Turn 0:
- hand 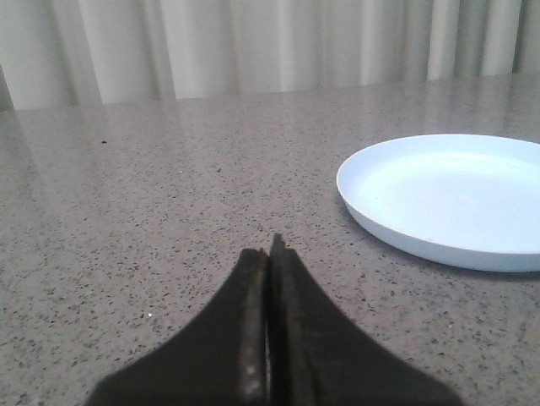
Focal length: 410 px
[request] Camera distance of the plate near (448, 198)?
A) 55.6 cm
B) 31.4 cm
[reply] B
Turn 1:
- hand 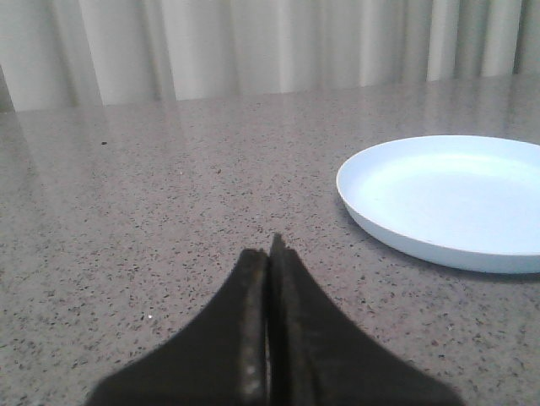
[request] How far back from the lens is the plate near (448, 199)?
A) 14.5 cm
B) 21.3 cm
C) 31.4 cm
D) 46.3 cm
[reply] C
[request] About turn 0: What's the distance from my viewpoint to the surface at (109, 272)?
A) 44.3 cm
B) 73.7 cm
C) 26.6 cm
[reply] C
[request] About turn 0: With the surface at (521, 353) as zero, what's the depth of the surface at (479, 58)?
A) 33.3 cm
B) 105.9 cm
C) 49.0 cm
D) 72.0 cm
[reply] C
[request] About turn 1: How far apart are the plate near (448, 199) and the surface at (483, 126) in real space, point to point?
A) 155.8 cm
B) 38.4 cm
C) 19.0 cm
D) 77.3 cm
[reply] C
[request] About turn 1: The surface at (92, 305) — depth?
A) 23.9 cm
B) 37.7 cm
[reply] A
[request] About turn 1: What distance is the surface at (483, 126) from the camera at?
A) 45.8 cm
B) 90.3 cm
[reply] A
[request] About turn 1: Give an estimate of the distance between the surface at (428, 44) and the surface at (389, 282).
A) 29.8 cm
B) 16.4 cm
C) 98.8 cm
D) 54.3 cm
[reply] D
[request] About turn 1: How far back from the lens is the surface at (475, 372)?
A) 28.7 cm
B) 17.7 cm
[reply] B
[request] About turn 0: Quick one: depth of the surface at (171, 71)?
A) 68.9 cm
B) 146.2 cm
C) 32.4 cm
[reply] A
